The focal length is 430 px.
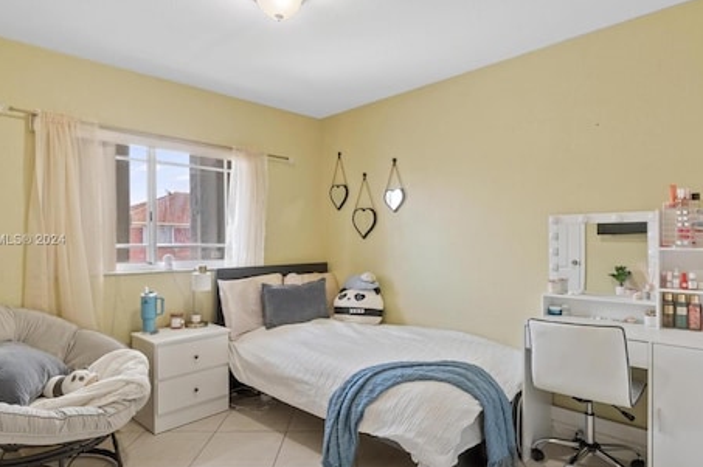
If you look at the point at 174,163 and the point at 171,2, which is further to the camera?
the point at 174,163

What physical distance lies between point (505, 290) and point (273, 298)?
73.2 inches

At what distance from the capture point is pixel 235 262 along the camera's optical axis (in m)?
3.91

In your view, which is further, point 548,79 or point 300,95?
point 300,95

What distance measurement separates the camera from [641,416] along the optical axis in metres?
2.50

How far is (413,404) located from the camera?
2.17 metres

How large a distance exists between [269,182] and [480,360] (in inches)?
101

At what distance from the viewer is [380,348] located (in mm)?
3017

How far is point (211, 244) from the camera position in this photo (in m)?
3.88

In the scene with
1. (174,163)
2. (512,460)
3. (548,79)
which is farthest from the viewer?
(174,163)

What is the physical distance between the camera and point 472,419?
83.8 inches

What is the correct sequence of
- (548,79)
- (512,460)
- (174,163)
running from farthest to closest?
(174,163), (548,79), (512,460)

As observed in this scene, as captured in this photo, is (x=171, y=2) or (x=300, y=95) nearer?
(x=171, y=2)

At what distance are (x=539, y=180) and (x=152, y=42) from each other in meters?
2.74

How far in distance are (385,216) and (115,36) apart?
2.44m

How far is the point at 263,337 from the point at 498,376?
5.81 feet

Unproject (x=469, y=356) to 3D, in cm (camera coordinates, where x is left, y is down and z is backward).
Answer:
(-76, 79, -277)

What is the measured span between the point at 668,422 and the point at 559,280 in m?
1.02

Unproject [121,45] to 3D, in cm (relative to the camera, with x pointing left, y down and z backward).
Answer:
(151, -124, -293)

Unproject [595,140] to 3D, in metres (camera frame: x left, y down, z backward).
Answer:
(-1.54, -0.59, -2.71)

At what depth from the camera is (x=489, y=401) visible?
225 cm

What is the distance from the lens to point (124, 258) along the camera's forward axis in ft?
11.2

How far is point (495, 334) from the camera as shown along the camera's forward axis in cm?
318
